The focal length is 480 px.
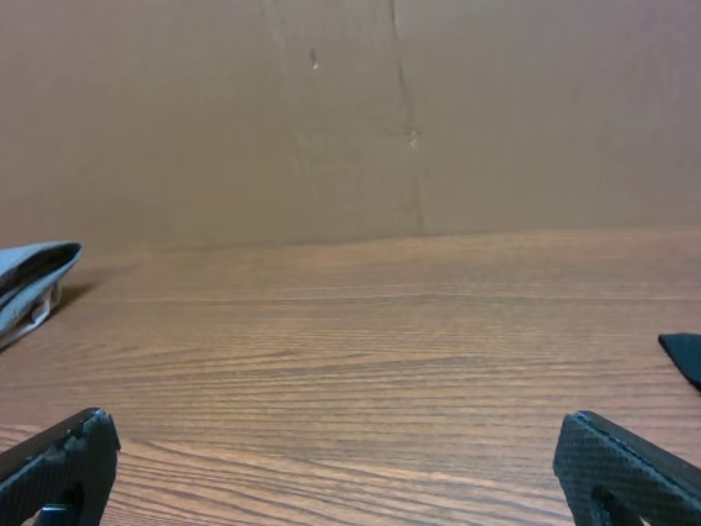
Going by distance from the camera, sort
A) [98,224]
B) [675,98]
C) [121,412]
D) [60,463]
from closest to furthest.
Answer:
[60,463], [121,412], [675,98], [98,224]

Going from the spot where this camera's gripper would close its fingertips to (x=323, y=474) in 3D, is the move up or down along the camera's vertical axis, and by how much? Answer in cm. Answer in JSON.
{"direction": "down", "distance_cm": 10.7}

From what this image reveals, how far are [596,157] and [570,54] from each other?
11.6 centimetres

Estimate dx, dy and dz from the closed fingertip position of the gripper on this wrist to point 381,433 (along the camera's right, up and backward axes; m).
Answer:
(0.026, -0.088, -0.247)

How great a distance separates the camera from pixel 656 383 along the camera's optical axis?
34.2 centimetres

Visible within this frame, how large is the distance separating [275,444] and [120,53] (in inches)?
21.49

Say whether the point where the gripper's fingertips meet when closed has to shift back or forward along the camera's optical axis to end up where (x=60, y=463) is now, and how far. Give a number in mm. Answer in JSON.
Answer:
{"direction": "back", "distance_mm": 19}

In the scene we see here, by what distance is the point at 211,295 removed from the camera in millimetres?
585

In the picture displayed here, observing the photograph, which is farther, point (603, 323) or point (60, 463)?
point (603, 323)

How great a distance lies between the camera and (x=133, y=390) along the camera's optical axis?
435 mm

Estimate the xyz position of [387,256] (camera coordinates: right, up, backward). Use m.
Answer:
(0.047, 0.008, -0.601)

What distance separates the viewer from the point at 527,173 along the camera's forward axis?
1.850ft

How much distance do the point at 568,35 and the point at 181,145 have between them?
49.5 cm

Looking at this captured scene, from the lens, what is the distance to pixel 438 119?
0.557 m

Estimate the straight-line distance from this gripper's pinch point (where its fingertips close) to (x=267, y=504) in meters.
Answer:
0.246

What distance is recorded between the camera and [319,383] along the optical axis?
0.402 metres

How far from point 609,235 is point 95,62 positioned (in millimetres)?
689

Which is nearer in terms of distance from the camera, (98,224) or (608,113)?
(608,113)

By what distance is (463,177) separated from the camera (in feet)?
1.917

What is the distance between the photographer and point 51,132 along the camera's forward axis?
27.49 inches

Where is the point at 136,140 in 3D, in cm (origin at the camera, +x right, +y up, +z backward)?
(-30.9, 17.6, -67.1)

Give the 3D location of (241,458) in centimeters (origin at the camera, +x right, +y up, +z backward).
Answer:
(-7.9, -14.2, -34.1)

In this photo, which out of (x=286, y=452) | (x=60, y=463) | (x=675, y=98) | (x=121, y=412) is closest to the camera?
(x=60, y=463)

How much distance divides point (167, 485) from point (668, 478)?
33.9 cm

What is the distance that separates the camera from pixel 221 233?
2.348ft

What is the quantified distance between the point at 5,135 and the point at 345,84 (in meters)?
0.563

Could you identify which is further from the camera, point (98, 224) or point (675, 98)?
point (98, 224)
